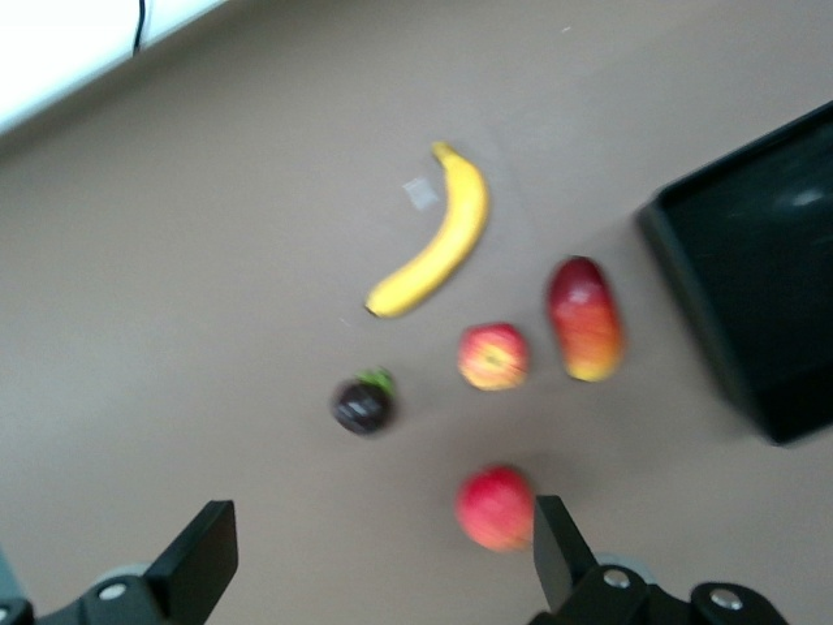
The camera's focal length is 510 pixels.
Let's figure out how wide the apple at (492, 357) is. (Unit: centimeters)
6.6 centimeters.
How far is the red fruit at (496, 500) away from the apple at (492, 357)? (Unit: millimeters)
141 millimeters.
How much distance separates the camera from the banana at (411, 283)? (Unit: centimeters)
51.6 centimeters.
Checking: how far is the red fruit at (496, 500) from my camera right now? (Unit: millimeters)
489 millimeters.
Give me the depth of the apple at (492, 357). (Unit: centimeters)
47.9 centimeters.
